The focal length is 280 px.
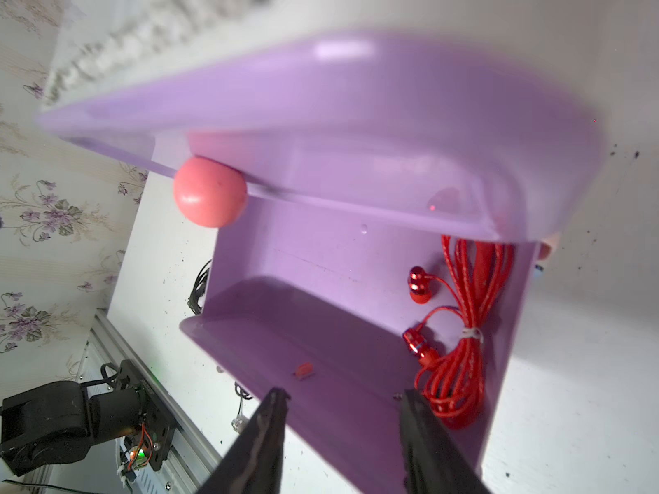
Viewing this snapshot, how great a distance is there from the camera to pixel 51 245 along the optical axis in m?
0.58

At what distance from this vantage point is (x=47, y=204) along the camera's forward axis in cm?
56.1

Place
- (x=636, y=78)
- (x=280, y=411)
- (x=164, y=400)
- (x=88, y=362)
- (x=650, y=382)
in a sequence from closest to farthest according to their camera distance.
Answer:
(x=280, y=411), (x=650, y=382), (x=636, y=78), (x=164, y=400), (x=88, y=362)

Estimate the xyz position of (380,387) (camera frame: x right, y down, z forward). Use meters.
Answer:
(0.031, 0.079, 0.167)

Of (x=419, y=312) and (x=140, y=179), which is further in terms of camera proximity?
(x=140, y=179)

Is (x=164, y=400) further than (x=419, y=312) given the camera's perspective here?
Yes

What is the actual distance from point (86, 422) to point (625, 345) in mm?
569

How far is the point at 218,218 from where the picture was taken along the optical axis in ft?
0.31

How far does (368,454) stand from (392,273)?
8.8 centimetres

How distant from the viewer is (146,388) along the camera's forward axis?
1.486ft

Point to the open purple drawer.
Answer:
[306,338]

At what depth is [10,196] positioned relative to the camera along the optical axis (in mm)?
522

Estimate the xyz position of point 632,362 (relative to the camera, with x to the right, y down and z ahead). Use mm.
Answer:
(181, 64, 160)

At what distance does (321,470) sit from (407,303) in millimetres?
201

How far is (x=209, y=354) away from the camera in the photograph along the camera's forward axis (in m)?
0.17

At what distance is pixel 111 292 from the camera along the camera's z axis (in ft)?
2.20

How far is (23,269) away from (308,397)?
0.71 m

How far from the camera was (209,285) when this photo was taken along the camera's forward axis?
0.701ft
